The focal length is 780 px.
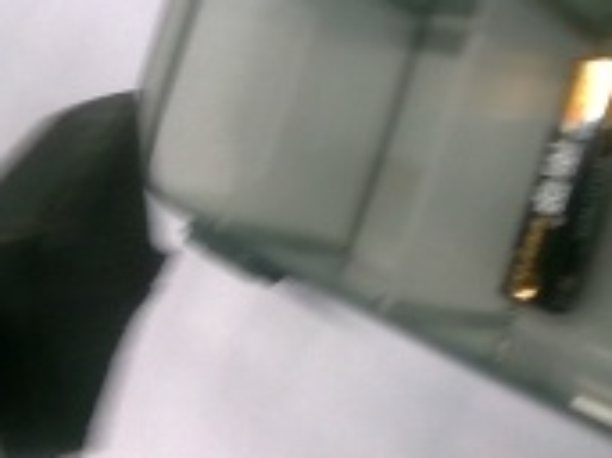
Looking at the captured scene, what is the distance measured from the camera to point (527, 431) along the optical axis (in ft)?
0.518

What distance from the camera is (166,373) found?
0.797ft

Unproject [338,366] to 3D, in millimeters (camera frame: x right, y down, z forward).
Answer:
(8, 34, 195)

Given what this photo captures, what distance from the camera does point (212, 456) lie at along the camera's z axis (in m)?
0.223

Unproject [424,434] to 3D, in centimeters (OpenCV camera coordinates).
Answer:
(2.6, 4.5, 17.5)

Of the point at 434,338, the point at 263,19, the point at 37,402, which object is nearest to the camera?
the point at 37,402

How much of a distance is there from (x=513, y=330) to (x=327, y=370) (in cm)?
5.3

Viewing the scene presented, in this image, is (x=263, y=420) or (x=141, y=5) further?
(x=141, y=5)

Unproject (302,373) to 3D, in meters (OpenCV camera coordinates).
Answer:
(-0.001, 0.037, 0.203)

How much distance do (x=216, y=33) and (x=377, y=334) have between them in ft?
0.291

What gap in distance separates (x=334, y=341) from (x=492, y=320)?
51 mm

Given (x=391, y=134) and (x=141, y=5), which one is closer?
(x=391, y=134)

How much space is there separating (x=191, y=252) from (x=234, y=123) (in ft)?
0.153

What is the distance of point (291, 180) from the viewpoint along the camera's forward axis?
0.577ft

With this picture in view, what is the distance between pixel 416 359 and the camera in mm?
179

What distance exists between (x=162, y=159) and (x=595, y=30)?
0.111 meters

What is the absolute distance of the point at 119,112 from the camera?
0.098m

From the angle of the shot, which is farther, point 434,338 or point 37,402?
point 434,338

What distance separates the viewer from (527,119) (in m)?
0.146

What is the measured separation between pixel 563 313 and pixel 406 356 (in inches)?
1.60

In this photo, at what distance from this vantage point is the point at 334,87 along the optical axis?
0.578ft

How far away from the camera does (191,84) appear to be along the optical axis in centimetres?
20.4

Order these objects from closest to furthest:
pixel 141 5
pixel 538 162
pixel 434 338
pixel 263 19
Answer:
pixel 434 338, pixel 538 162, pixel 263 19, pixel 141 5
